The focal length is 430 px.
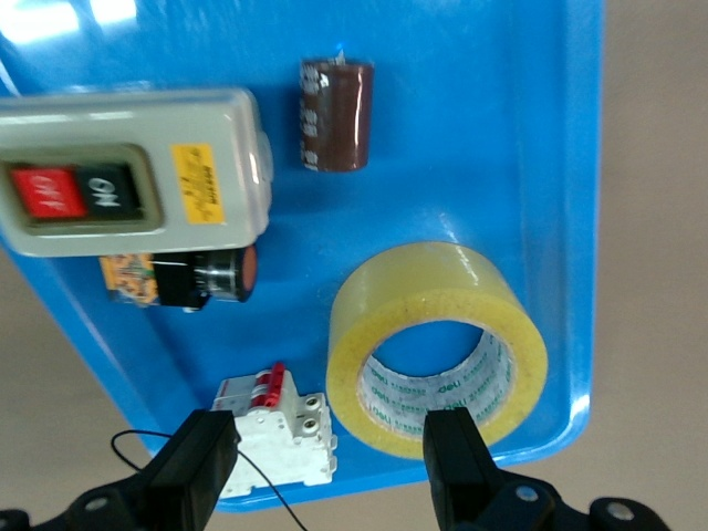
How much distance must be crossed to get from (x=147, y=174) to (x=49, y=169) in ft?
0.11

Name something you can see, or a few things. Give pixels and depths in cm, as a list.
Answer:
- grey switch box (133,172): 15.2 cm
- blue tray (553,133): 18.0 cm
- white breaker (277,437): 24.3 cm
- dark brown cylinder (335,115): 16.8 cm
- yellowish translucent tape (437,345): 26.1 cm

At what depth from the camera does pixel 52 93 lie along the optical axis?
7.31 inches

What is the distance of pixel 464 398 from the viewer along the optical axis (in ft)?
0.81

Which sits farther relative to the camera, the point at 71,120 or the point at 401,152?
the point at 401,152

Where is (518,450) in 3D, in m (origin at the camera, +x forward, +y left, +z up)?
(0.267, -0.101, -0.113)

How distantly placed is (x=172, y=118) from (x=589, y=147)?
0.16 meters

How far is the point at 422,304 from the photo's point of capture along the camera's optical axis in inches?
7.45

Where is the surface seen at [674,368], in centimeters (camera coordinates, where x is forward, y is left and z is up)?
(27.7, -20.6, -6.4)

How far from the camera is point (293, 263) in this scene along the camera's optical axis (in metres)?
0.23

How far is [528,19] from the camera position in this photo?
0.550 ft

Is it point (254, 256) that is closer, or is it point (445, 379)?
point (254, 256)

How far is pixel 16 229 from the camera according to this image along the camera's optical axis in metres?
0.16

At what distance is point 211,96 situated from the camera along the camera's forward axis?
15.3cm

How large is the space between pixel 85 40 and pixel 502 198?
199mm

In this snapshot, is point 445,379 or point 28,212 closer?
point 28,212

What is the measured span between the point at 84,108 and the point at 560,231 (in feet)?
0.65

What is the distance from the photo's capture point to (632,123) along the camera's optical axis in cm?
19.9
